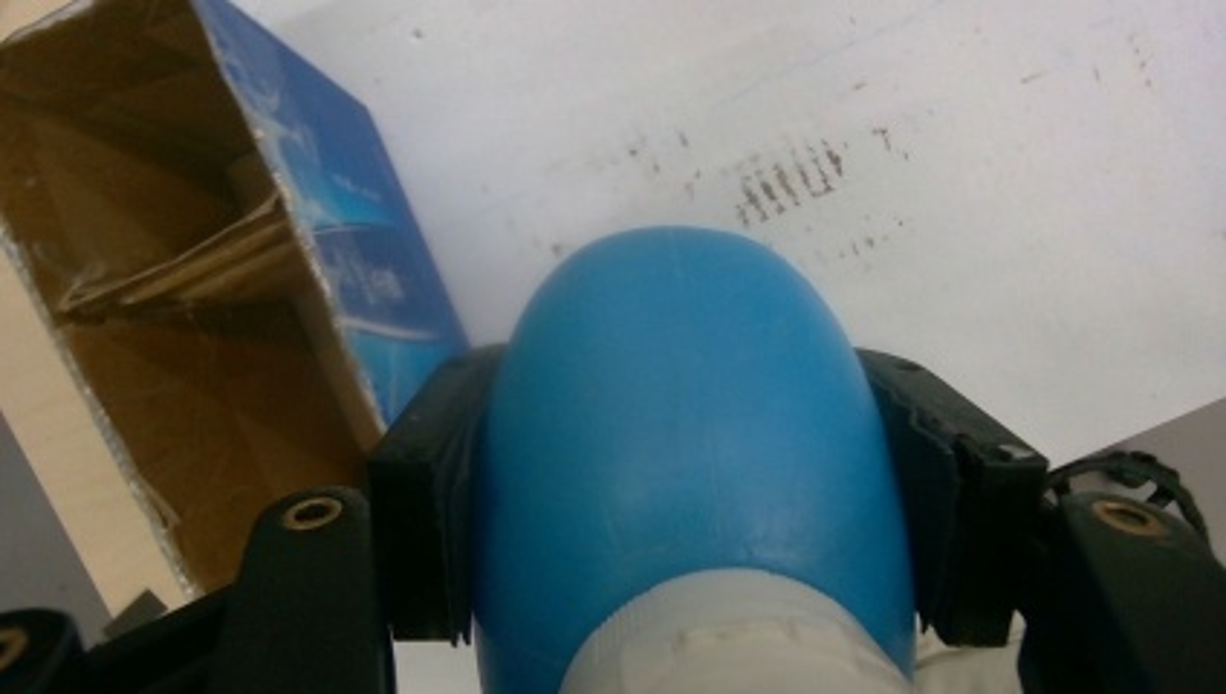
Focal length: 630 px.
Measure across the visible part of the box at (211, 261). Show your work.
Physical span: about 17.9 cm
Opposite edges: (55, 340), (391, 172)
Span in the image = sqrt((391 - 55)^2 + (340 - 172)^2) = 376 px
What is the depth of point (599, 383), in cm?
7.8
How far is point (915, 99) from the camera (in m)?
0.386
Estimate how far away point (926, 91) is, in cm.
38.6
